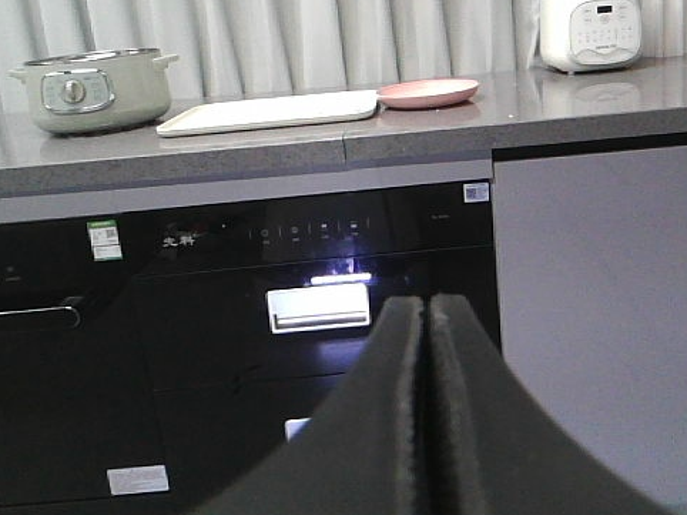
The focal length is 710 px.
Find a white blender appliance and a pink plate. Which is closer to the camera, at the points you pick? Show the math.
White blender appliance: pixel (590, 30), depth ~ 146.3 cm
Pink plate: pixel (438, 93), depth ~ 124.2 cm
Comparison: 124.2 < 146.3
Closer to the camera: pink plate
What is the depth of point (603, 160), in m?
1.099
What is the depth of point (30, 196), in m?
1.103
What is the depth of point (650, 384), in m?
1.209
